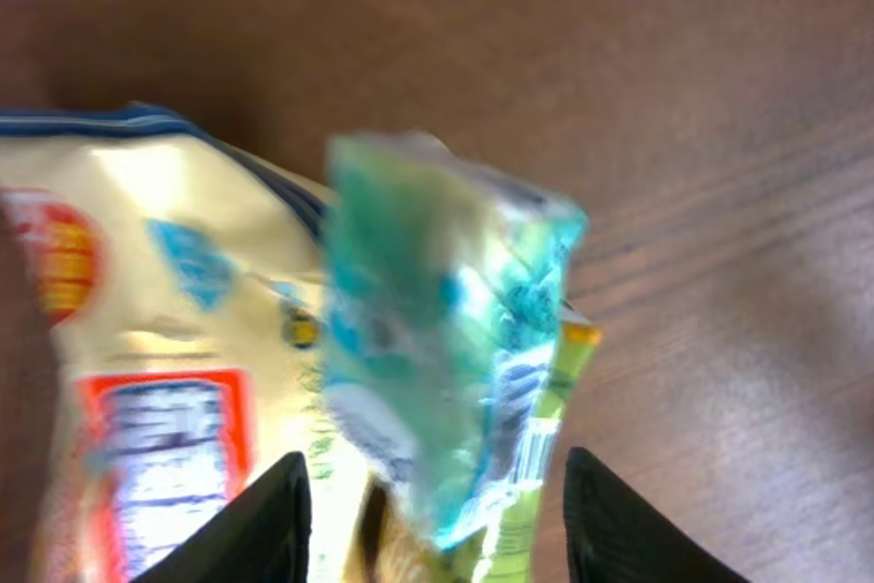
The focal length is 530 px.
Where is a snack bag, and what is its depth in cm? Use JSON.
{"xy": [450, 240], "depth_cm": 9.8}
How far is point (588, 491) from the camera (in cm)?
8.6
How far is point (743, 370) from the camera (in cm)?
20.0
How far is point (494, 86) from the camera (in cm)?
17.3
